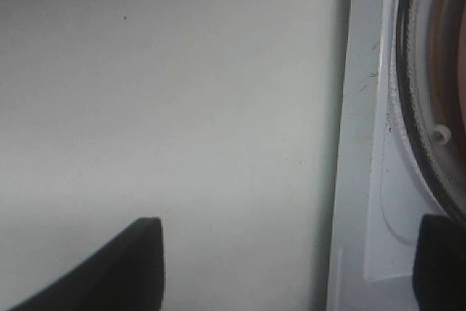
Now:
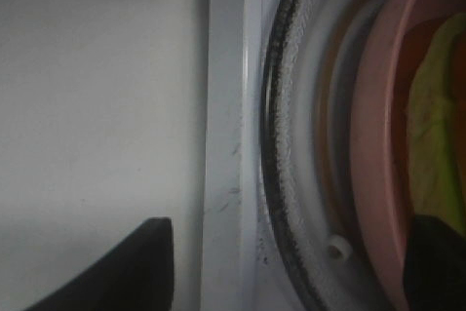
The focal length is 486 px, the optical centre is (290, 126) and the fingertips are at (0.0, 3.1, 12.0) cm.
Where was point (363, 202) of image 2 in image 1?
out of view
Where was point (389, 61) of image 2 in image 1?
out of view
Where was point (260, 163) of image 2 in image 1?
[393, 58]
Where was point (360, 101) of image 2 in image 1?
out of view
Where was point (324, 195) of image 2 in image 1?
[432, 94]
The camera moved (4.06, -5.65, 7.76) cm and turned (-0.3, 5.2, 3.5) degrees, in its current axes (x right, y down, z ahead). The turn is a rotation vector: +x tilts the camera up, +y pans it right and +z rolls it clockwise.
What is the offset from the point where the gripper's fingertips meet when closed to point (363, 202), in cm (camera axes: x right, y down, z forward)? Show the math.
In image 1: out of view, so can't triangulate
Estimated depth ≈ 19.5 cm
Right of the camera = (x - centre x) * depth / focal length = (363 - 290) * 19.5 / 486 = 2.9 cm
Down from the camera = (y - centre y) * depth / focal length = (202 - 126) * 19.5 / 486 = 3.0 cm
From the fingertips = (right, down, depth) - fingertips = (2.9, 3.0, 19.5) - (0.0, 3.1, 12.0) = (2.9, -0.1, 7.5) cm
Would the fingertips close on that exact spot? no
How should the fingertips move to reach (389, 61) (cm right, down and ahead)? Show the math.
In image 1: out of view, so can't triangulate
Estimated depth ≈ 18.7 cm
Right of the camera = (x - centre x) * depth / focal length = (389 - 290) * 18.7 / 486 = 3.8 cm
Down from the camera = (y - centre y) * depth / focal length = (61 - 126) * 18.7 / 486 = -2.5 cm
From the fingertips = (right, down, depth) - fingertips = (3.8, -2.5, 18.7) - (0.0, 3.1, 12.0) = (3.8, -5.6, 6.7) cm
Would the fingertips close on that exact spot? no
